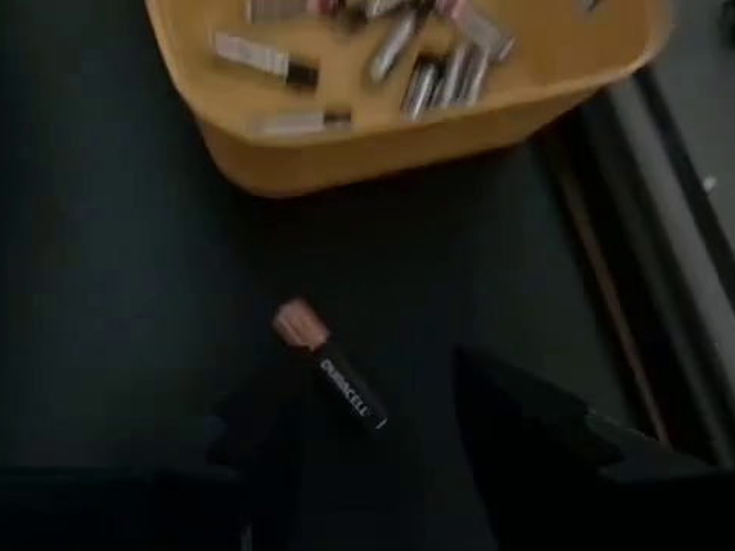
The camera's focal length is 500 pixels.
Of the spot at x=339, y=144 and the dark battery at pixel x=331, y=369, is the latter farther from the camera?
Yep
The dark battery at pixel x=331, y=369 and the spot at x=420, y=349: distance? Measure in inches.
1.4 inches
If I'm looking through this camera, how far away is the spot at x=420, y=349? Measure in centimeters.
18.9 centimeters
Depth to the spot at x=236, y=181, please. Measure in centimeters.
17.4 centimeters
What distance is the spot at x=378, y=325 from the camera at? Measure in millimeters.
187 millimeters
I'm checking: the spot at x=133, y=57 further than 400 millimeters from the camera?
Nope
